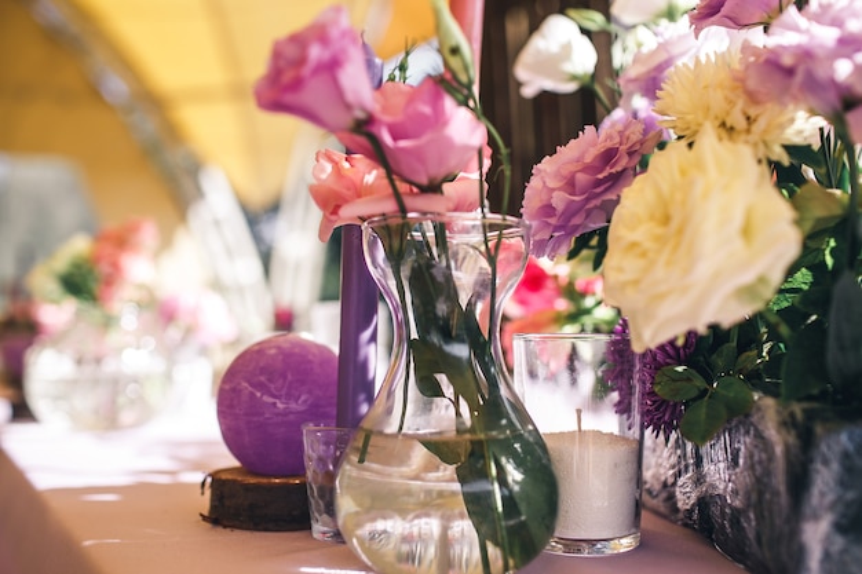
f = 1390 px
Measure the straight-line distance from the purple taper candle at (355,314) to point (496,231).
Answer:
16.7 centimeters
Measure the straight-line distance from the glass votive holder at (585,435) to the white pillar candle at (595,483).
Answer:
2.6 centimeters
Measure the straight-line distance from the round purple candle at (276,401) to the blurred flower arrangement at (123,287).
Answer:
102.5 centimeters
Measure the straight-line distance from point (793,478) to point (667,383).
Answer:
9.6 centimeters
Is the camera closer to the glass votive holder at (585,435) than to the round purple candle at (276,401)?
Answer:
Yes
